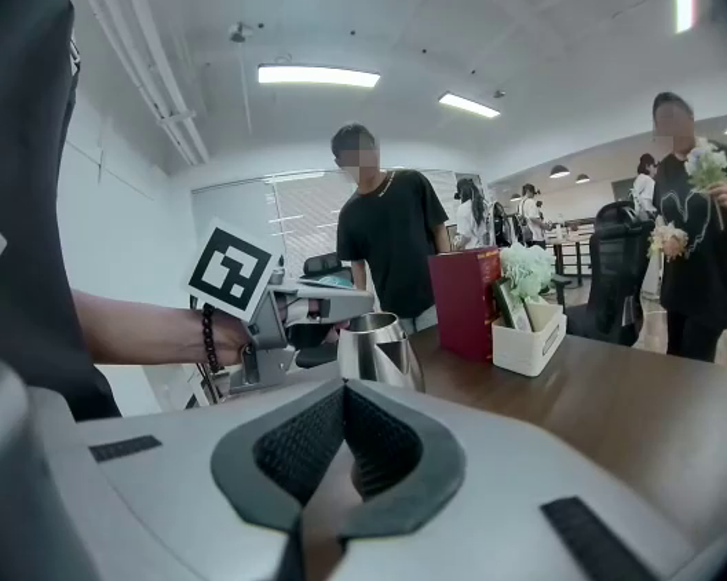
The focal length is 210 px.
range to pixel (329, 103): 245 centimetres
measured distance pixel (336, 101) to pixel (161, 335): 369 centimetres
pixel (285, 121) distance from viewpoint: 231 centimetres
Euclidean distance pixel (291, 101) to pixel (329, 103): 59 centimetres
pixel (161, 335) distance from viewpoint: 15 centimetres
